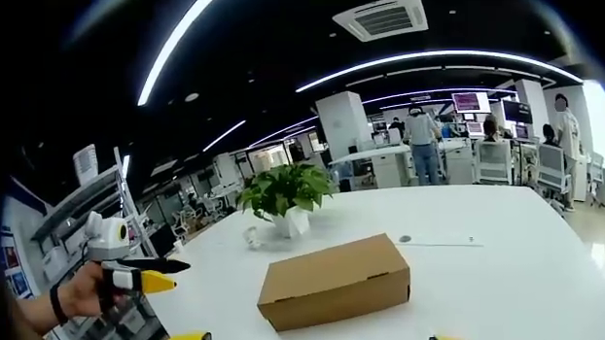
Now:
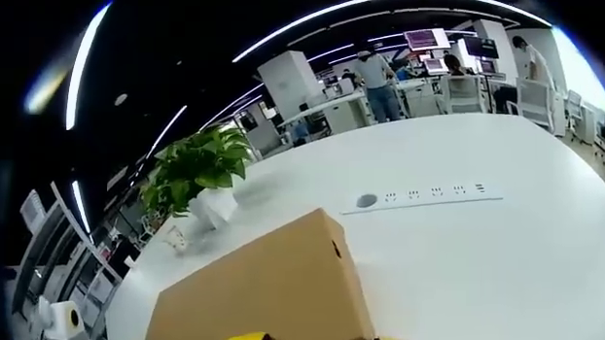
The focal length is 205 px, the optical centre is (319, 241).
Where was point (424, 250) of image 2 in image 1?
[432, 264]
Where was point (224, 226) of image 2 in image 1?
[298, 237]
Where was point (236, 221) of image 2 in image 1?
[308, 235]
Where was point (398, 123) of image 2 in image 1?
[437, 188]
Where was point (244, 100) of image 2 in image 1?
[296, 128]
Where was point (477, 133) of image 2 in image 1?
[486, 203]
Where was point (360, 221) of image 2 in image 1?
[400, 248]
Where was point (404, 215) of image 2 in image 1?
[424, 248]
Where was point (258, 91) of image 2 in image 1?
[311, 123]
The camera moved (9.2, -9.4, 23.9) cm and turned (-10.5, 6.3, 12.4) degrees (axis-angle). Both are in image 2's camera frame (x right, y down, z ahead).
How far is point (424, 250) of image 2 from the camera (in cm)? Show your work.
In image 1: (432, 264)
Lens distortion: too large to triangulate
Depth ≈ 23.7 cm
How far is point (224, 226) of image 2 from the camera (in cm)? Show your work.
In image 1: (298, 237)
Lens distortion: too large to triangulate
Depth ≈ 56.7 cm
